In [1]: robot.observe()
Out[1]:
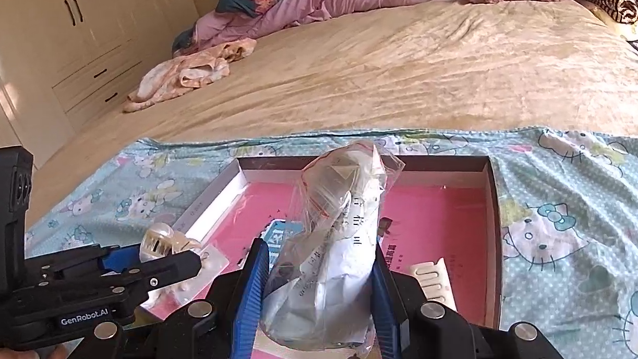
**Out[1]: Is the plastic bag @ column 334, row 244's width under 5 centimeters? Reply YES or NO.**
YES

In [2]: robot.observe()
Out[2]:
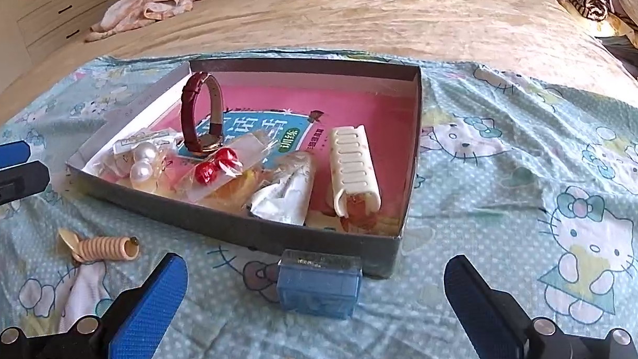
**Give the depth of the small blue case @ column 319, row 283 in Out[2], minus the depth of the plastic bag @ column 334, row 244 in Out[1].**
5.7 centimeters

